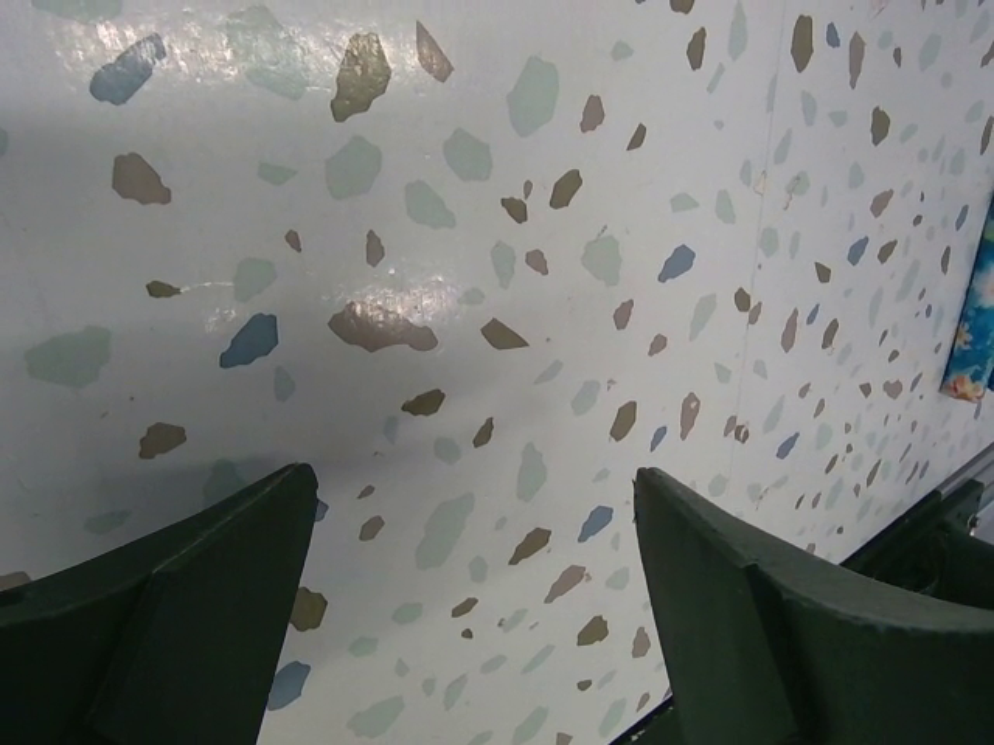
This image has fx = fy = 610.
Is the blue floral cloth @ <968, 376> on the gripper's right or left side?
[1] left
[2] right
[2] right
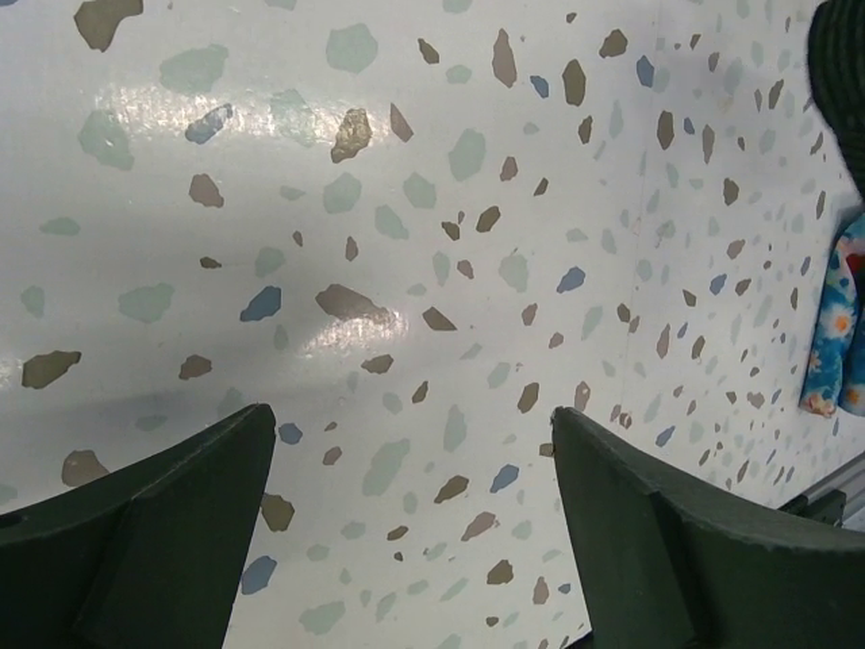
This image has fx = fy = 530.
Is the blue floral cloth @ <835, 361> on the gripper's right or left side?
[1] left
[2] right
[2] right
